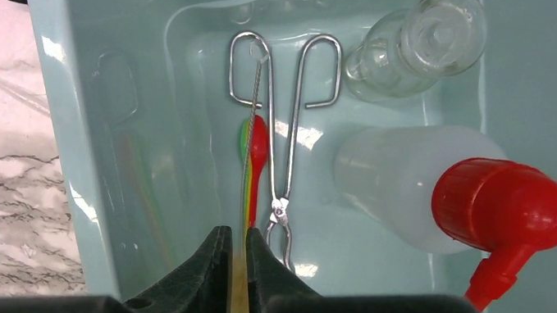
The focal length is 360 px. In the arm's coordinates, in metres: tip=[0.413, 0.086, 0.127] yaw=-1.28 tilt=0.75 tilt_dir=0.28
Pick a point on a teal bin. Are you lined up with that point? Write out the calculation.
Teal bin: pixel (178, 117)
Going straight down, the gripper lands at: (243, 198)
Gap right in the picture ≈ -0.038 m
Gap up in the picture ≈ 0.054 m
Picture right, in the arm's axes = (cos(yaw), sin(yaw)) = (cos(-1.28), sin(-1.28)) = (0.287, -0.958)
Picture up, in the arm's axes = (-sin(yaw), cos(yaw)) = (0.958, 0.287)
Move = gap right * picture right + gap up * picture up = -0.038 * (0.287, -0.958) + 0.054 * (0.958, 0.287) = (0.041, 0.052) m
Target = tip + move = (0.413, 0.086) + (0.041, 0.052) = (0.454, 0.138) m
Distance to move = sqrt(0.041^2 + 0.052^2) = 0.066 m
Lined up (within 0.02 m)? 0.066 >= 0.02, so no
